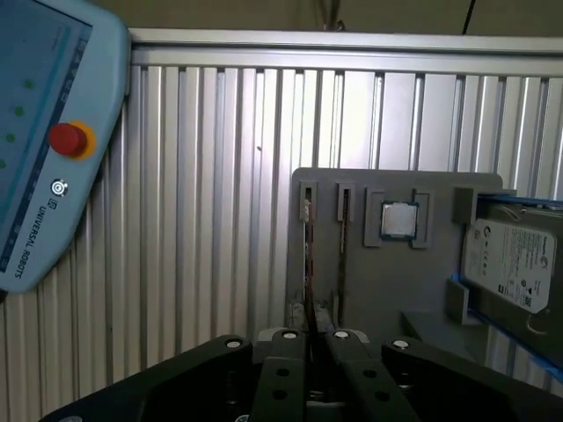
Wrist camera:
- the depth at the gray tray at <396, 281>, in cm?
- About 35.3 centimetres
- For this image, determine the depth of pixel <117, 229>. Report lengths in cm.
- About 37.0 centimetres
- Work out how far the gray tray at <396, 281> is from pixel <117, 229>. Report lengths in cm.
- About 29.8 centimetres
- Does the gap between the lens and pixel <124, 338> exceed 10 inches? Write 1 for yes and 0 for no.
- 1
